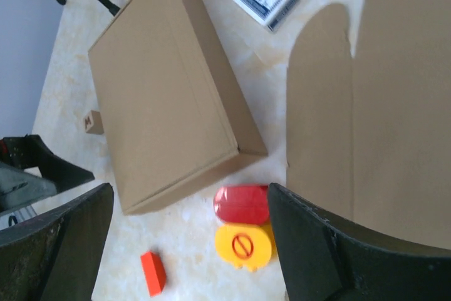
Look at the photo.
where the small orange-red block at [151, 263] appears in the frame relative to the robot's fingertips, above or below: below
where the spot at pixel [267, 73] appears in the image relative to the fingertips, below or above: above
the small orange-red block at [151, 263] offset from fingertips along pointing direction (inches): 1.5
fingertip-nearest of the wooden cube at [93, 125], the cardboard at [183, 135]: cardboard
